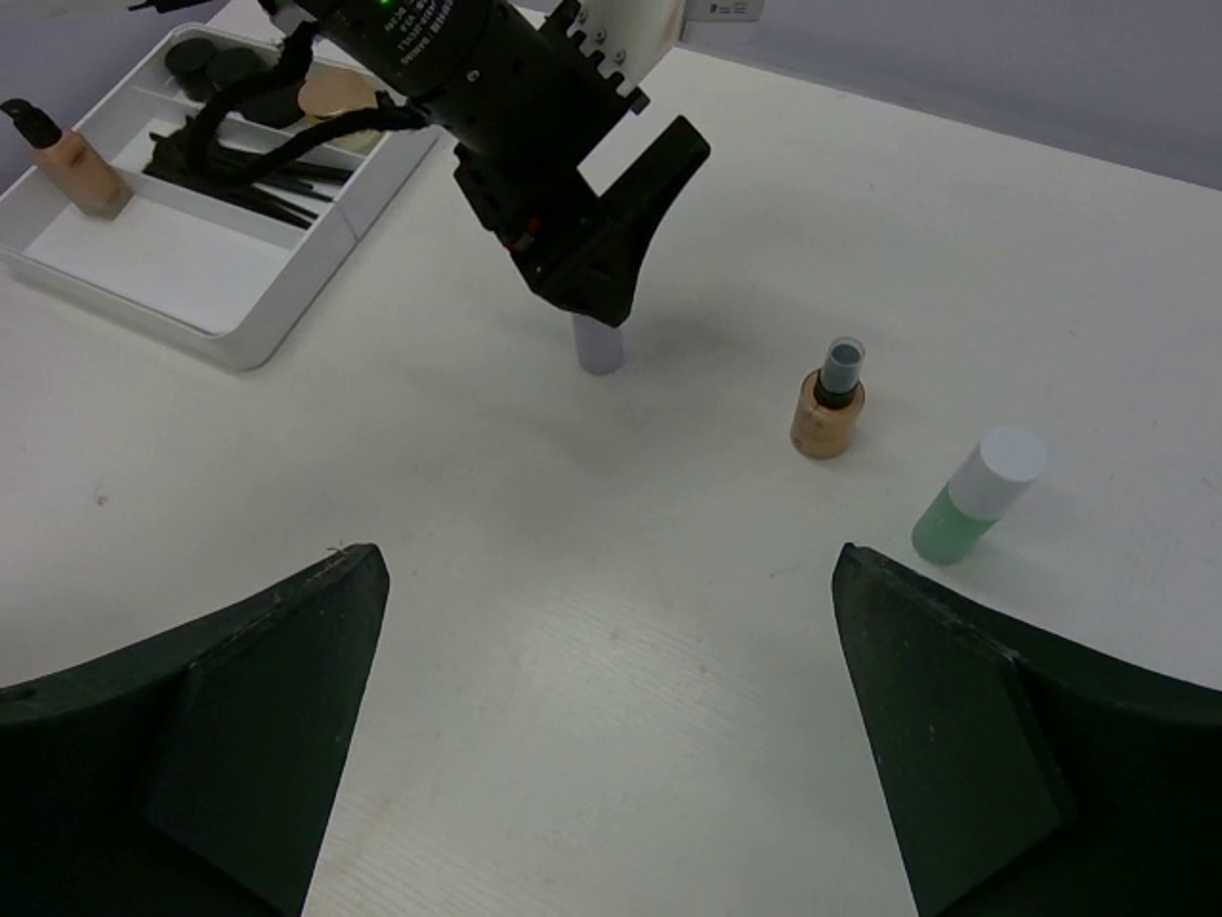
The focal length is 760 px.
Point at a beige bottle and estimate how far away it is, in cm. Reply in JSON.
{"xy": [65, 157], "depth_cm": 56.3}
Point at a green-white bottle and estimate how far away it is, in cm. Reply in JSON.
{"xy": [1007, 463], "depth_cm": 33.5}
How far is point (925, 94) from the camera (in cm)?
61.8
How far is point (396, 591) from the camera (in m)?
0.455
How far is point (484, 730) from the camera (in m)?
0.415
